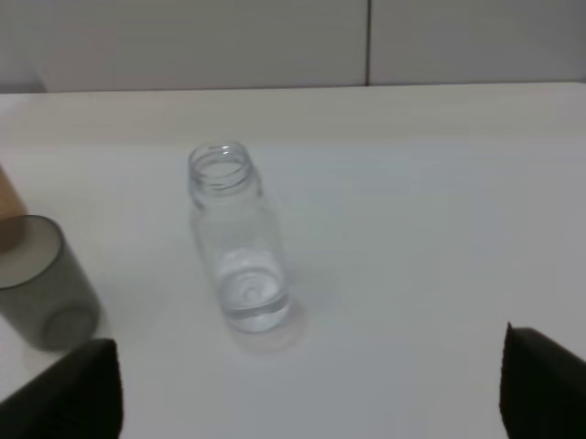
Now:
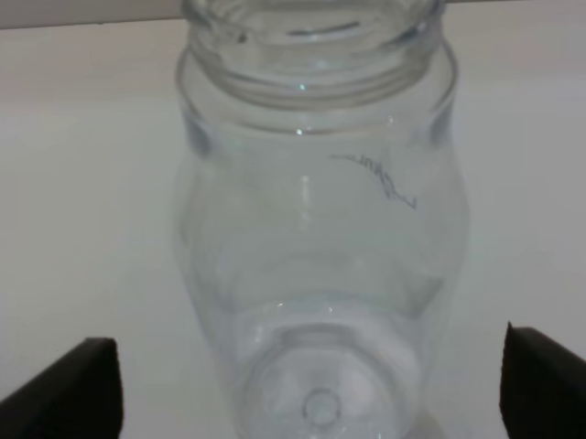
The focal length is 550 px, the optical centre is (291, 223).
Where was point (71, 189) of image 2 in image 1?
[104, 185]
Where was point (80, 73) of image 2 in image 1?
[104, 115]
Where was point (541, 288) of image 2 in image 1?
[322, 230]
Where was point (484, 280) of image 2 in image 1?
[298, 227]
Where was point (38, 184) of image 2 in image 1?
[87, 182]
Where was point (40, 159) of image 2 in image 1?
[86, 168]
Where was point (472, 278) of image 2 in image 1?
[293, 227]
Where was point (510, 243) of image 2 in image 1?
[315, 211]
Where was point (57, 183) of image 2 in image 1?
[97, 181]
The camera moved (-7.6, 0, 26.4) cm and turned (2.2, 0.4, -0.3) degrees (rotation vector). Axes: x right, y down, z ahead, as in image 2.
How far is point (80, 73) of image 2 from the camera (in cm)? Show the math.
Match in image 1: (104, 115)
Lens distortion: small
Corrected for the turn = (104, 115) rotated by (-2.2, -0.4, 0.3) degrees = (102, 136)
Disparity in y = 136 - 73 = 63 px
Pixels from centre = 136 - 223 = -87 px
Depth = (focal length * move down - pixels from centre * move ahead) / disparity = (550 * 0 - (-87) * 26.4) / 63 = (0 - (-2296.8)) / 63 = 2296.8 / 63 = 36.5 cm
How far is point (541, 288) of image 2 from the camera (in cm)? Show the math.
Match in image 1: (322, 230)
Lens distortion: small
Corrected for the turn = (322, 230) rotated by (-2.2, -0.4, 0.3) degrees = (318, 251)
Disparity in x = 318 - 541 = -223 px
Pixels from centre = 318 - 291 = 27 px
Depth = (focal length * move right - pixels from centre * move ahead) / disparity = (550 * (-7.6) - 27 * 26.4) / (-223) = (-4180 - 712.8) / (-223) = -4892.8 / (-223) = 21.9 cm
